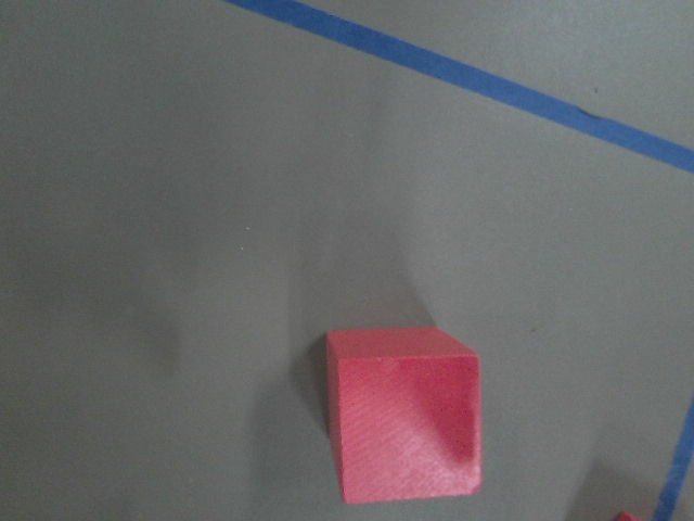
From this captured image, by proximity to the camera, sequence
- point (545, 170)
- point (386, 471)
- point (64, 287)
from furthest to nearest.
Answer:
point (545, 170)
point (64, 287)
point (386, 471)

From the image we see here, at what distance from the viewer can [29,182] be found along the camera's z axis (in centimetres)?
20.1

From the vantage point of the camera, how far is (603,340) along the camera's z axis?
23.3 centimetres

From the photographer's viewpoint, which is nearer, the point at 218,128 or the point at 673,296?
the point at 218,128

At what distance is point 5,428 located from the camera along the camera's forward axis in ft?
0.678

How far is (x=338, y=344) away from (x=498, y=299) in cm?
8.1

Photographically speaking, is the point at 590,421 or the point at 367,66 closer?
the point at 367,66

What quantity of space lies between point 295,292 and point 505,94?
0.127m

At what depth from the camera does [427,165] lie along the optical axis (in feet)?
0.719

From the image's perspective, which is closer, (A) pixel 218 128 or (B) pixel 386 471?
(B) pixel 386 471

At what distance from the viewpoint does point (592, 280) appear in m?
0.231

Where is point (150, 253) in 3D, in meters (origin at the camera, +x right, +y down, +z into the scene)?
(-0.082, -0.004, 0.209)

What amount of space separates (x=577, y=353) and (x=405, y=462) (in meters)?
0.109

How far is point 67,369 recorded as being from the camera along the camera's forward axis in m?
0.208

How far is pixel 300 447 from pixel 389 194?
117 mm

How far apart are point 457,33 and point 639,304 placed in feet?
0.489

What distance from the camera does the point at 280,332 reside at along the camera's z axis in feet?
0.713

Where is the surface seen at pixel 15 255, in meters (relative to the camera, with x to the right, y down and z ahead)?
(-0.134, -0.003, 0.203)

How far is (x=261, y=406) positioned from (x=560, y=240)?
0.499 feet

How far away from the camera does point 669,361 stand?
0.238 metres

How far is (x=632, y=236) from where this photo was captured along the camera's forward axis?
0.232 meters

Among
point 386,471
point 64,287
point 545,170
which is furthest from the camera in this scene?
point 545,170

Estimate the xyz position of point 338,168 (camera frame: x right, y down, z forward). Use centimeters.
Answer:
(-0.3, -4.0, 21.4)
